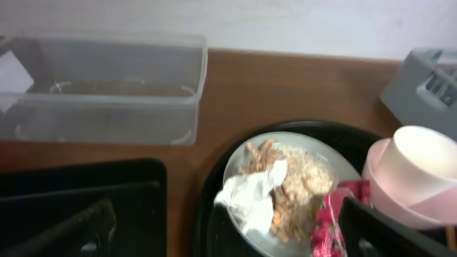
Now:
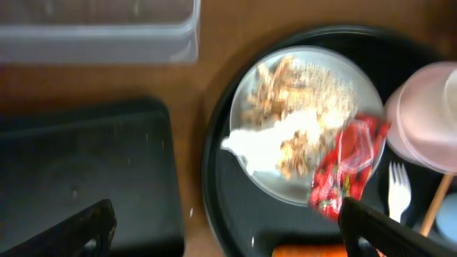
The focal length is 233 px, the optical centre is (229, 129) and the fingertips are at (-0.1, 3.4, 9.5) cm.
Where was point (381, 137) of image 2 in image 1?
[367, 198]
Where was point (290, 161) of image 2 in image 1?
[285, 226]
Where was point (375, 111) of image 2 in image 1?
[354, 179]
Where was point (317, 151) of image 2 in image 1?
[310, 217]
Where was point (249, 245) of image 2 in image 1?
out of view
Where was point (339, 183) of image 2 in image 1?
[340, 243]
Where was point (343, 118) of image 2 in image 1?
[328, 187]
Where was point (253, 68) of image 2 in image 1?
[243, 145]
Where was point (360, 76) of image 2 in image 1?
[333, 152]
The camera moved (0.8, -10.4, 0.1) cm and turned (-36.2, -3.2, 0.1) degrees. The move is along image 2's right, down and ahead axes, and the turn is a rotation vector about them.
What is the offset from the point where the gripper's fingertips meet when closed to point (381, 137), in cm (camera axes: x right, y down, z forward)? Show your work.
Same point in image 1: (367, 198)
Lens distortion: small
Without the rotation = (367, 198) rotated by (36.2, 3.2, -0.1) degrees = (388, 45)
Shift in y = 45 - 137 = -92 px
Pixels from centre = 45 - 129 = -84 px
Depth = (focal length * move down - pixels from centre * move ahead) / shift = (233 * (-10.4) - (-84) * 0.1) / (-92) = (-2423.2 - (-8.4)) / (-92) = -2414.8 / (-92) = 26.2 cm
Right of the camera: about 17.4 cm
Down from the camera: about 1.0 cm
From the fingertips = (right, down, depth) - fingertips = (17.4, 1.0, 26.2) - (-0.1, 3.4, 9.5) = (17.5, -2.4, 16.7) cm
Between the fingers? no
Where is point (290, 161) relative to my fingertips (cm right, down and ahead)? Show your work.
Same point in image 1: (285, 226)
Lens distortion: small
Without the rotation = (285, 226) rotated by (36.2, 3.2, -0.1) degrees = (296, 73)
Shift in y = 73 - 161 = -88 px
Pixels from centre = 73 - 129 = -56 px
Depth = (focal length * move down - pixels from centre * move ahead) / shift = (233 * (-10.4) - (-56) * 0.1) / (-88) = (-2423.2 - (-5.6)) / (-88) = -2417.6 / (-88) = 27.5 cm
Right of the camera: about 7.3 cm
Down from the camera: about 3.9 cm
From the fingertips = (right, down, depth) - fingertips = (7.3, 3.9, 27.5) - (-0.1, 3.4, 9.5) = (7.4, 0.5, 18.0) cm
Between the fingers? no
